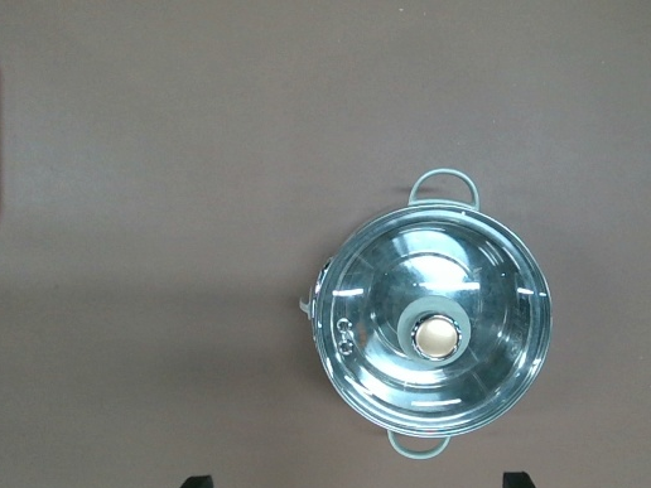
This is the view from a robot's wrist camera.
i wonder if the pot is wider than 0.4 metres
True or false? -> False
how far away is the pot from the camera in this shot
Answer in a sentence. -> I'd say 0.456 metres.
